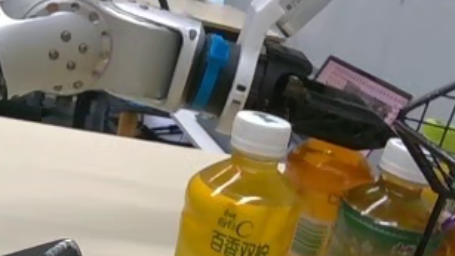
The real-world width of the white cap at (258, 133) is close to 29 millimeters.
